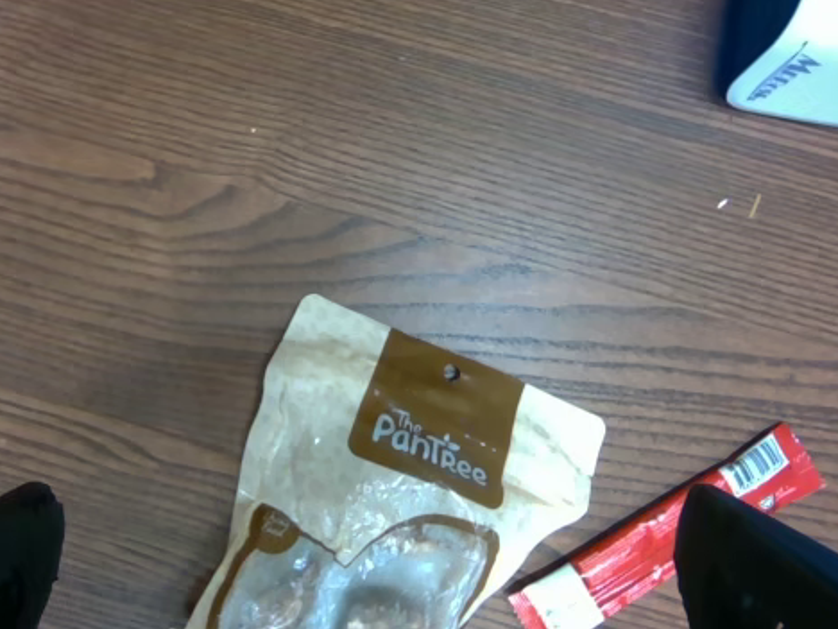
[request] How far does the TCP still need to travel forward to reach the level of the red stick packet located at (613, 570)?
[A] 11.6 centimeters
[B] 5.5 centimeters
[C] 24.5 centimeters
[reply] [A] 11.6 centimeters
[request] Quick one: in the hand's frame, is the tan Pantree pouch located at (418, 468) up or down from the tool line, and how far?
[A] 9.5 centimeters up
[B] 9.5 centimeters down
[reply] [B] 9.5 centimeters down
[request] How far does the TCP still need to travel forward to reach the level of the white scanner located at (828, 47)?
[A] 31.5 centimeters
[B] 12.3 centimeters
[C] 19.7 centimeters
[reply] [C] 19.7 centimeters
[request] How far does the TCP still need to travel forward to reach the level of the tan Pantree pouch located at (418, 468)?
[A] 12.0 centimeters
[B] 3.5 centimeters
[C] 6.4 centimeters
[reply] [A] 12.0 centimeters
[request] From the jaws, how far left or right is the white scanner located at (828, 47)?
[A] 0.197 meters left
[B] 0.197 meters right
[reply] [B] 0.197 meters right
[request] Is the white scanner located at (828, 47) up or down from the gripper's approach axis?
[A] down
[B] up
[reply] [B] up
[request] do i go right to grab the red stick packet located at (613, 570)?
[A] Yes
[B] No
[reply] [A] Yes
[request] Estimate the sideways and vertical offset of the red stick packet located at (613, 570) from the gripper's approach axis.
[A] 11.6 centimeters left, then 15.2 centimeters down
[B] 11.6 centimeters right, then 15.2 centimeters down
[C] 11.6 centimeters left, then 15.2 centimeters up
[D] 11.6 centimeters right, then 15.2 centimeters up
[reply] [B] 11.6 centimeters right, then 15.2 centimeters down
